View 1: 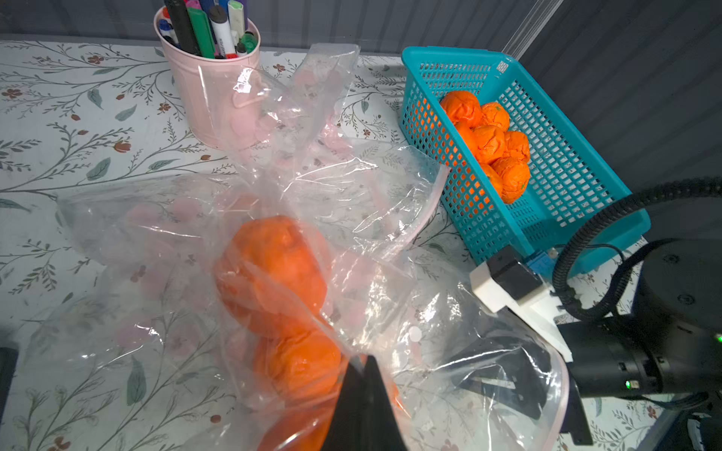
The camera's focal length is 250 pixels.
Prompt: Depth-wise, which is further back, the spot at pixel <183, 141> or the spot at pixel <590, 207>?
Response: The spot at pixel <590, 207>.

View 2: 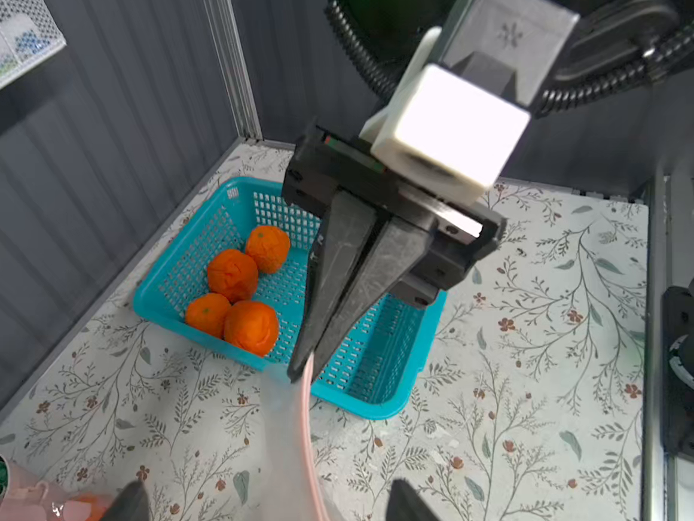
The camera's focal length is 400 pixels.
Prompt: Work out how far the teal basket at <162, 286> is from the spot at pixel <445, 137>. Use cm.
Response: 47.9 centimetres.

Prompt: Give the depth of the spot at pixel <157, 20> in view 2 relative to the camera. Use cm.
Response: 63.1 centimetres.

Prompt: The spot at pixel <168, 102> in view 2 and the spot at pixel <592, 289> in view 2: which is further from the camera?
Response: The spot at pixel <168, 102> in view 2.

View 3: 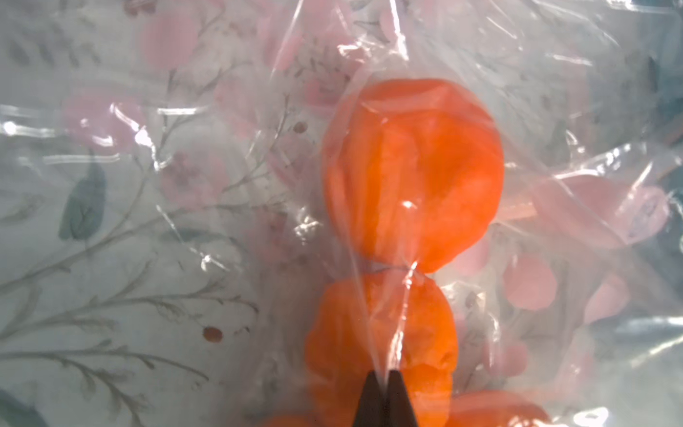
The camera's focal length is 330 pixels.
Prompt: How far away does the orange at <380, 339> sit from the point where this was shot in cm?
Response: 10.4 centimetres.

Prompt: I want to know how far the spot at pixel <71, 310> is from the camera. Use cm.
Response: 14.1 centimetres.

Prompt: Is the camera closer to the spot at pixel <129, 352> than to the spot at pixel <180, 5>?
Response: Yes.

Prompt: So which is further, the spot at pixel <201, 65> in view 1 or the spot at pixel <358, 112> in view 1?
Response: The spot at pixel <358, 112> in view 1.

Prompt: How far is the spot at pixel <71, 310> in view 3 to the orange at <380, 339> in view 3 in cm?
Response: 12.0 centimetres.

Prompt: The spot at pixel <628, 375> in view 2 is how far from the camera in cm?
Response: 50.8 centimetres.

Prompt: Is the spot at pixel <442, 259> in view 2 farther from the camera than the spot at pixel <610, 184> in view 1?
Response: No.

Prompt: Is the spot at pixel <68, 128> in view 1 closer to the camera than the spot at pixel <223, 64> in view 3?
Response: No.

